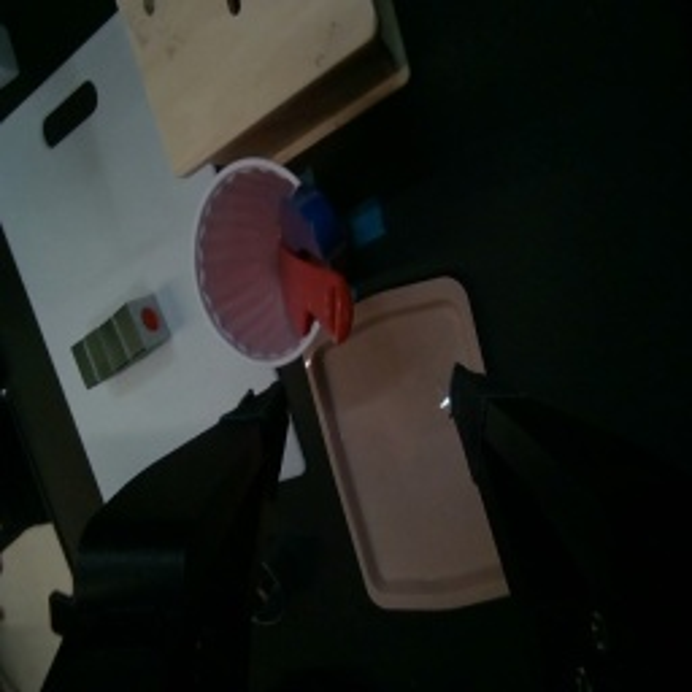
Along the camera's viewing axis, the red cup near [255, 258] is thirty-four centimetres out.
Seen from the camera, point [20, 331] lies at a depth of forty-nine centimetres.
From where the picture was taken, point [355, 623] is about forty-three centimetres away.
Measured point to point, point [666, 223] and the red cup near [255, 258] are thirty centimetres apart.
